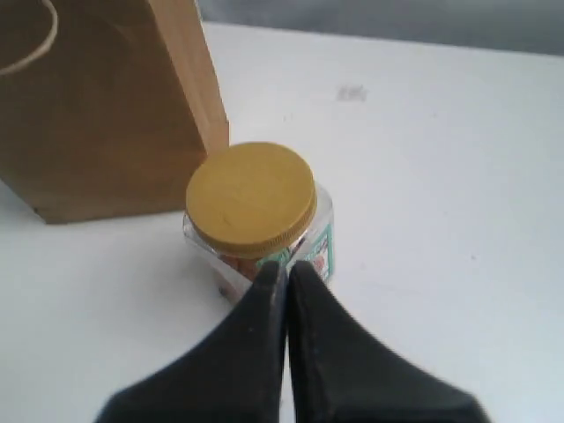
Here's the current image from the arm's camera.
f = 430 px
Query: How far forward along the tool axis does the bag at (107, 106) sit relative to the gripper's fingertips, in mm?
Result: 274 mm
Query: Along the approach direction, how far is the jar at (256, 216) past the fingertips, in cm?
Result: 17.0 cm
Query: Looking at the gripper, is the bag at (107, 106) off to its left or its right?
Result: left
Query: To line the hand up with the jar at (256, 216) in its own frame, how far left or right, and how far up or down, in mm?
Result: 16 mm left, 43 mm down
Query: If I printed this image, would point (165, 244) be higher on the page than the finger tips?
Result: yes
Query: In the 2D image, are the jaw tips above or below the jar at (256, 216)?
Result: below
